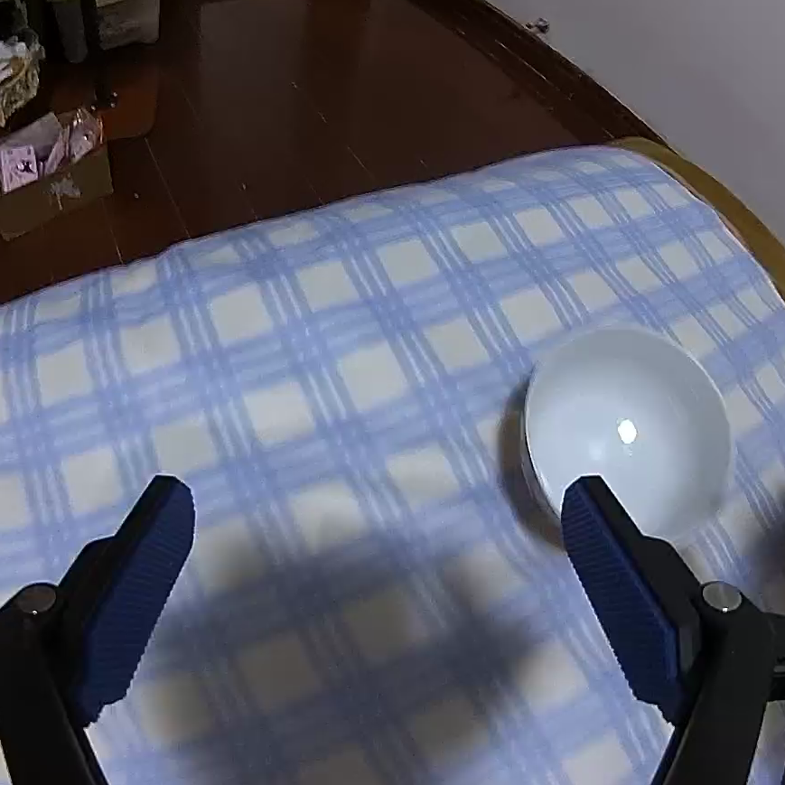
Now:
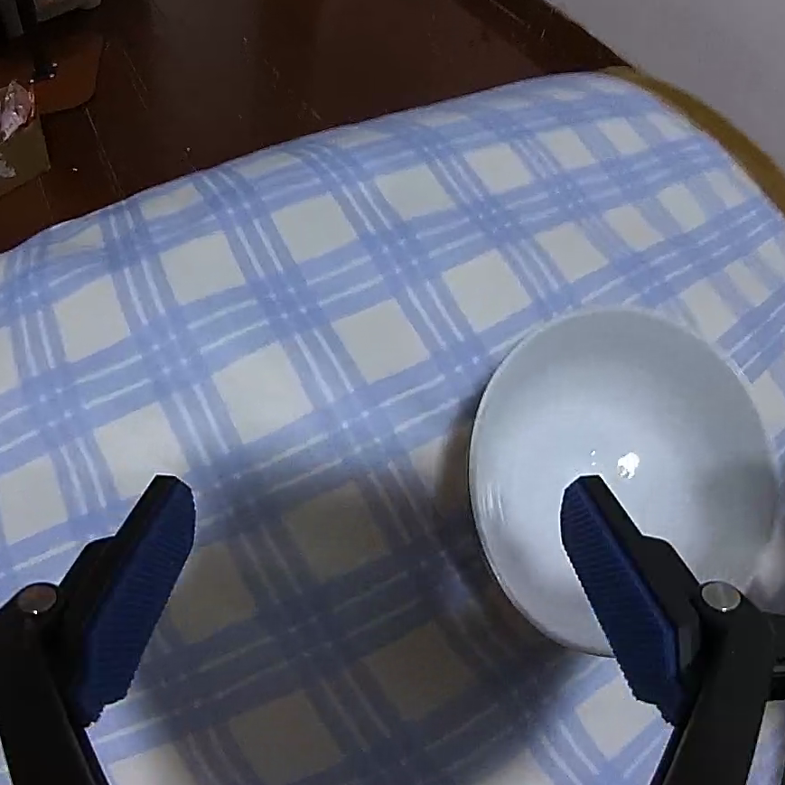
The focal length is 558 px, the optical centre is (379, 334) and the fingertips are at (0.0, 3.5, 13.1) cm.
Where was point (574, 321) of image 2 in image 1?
[593, 334]
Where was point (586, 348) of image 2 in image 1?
[601, 353]
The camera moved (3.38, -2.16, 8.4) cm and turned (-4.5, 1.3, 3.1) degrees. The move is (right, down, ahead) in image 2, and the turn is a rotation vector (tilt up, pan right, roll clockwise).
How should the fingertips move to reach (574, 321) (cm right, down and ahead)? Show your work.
Same point in image 1: (593, 334)
Lens distortion: small
With the camera's turn undone = (593, 334) rotated by (4.5, -1.3, -3.1) degrees = (578, 279)
Disparity in y = 279 - 321 = -42 px
Pixels from centre = 279 - 334 = -55 px
Depth = (focal length * move down - pixels from centre * move ahead) / disparity = (558 * (-2.16) - (-55) * 8.4) / (-42) = (-1205.28 - (-462)) / (-42) = -743.28 / (-42) = 17.7 cm
Right of the camera ≈ 6.5 cm
Down from the camera ≈ -0.4 cm
From the fingertips = (right, down, depth) - fingertips = (6.5, -0.4, 17.7) - (0.0, 3.5, 13.1) = (6.5, -3.9, 4.6) cm
Between the fingers? no
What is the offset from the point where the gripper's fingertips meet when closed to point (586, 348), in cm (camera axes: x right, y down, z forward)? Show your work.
Same point in image 1: (601, 353)
Lens distortion: small
With the camera's turn undone = (601, 353) rotated by (4.5, -1.3, -3.1) degrees = (586, 298)
Disparity in y = 298 - 348 = -50 px
Pixels from centre = 298 - 334 = -36 px
Depth = (focal length * move down - pixels from centre * move ahead) / disparity = (558 * (-2.16) - (-36) * 8.4) / (-50) = (-1205.28 - (-302.4)) / (-50) = -902.88 / (-50) = 18.1 cm
Right of the camera ≈ 7.1 cm
Down from the camera ≈ 0.5 cm
From the fingertips = (right, down, depth) - fingertips = (7.1, 0.5, 18.1) - (0.0, 3.5, 13.1) = (7.1, -3.0, 5.0) cm
Between the fingers? no
